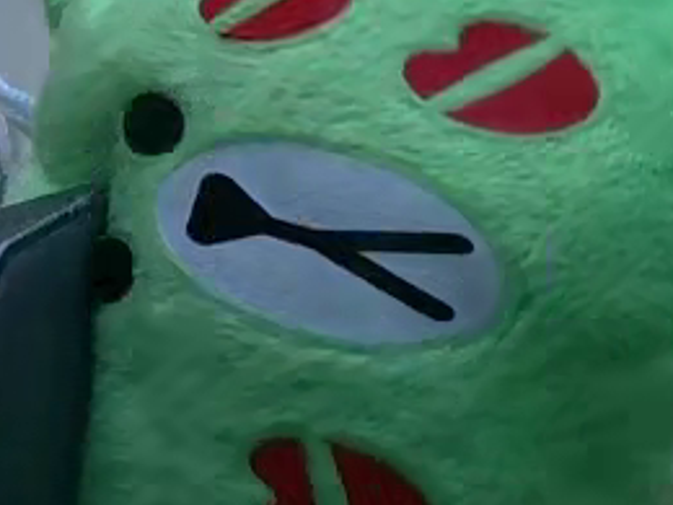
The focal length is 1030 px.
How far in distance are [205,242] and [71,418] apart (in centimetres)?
1.9

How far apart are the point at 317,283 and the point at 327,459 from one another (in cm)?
1.5

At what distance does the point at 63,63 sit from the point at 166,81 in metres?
0.011

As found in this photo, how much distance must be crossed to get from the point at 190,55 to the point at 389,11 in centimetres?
2.0

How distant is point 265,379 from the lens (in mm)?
90

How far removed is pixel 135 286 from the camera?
94mm

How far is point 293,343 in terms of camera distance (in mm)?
90

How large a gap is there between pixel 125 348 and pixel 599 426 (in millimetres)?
43

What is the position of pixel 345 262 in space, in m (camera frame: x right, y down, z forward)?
(0.001, 0.001, 0.092)

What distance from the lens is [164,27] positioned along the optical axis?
10.1cm

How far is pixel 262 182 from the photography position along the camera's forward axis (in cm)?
9.4

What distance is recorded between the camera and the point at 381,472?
86 millimetres

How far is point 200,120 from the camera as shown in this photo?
0.097 meters

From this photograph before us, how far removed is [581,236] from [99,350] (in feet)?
0.146

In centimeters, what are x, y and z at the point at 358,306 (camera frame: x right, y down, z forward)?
(0.2, 0.5, 9.1)

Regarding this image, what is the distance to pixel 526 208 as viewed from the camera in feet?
0.298

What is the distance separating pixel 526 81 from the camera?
0.294ft

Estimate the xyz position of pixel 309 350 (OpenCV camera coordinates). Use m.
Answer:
(-0.002, 0.008, 0.090)
